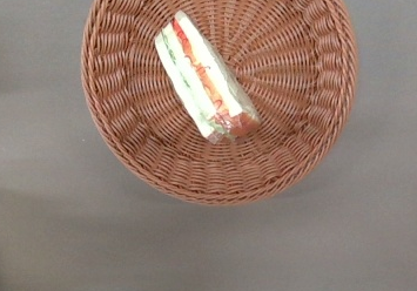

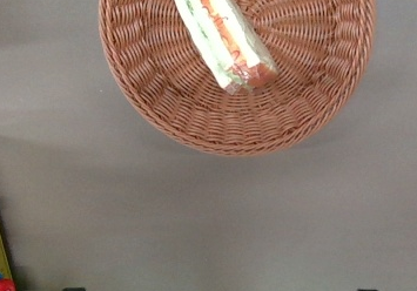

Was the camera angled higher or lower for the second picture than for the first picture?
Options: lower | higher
lower

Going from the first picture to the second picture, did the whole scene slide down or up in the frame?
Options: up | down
up

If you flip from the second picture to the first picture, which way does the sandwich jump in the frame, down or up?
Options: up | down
down

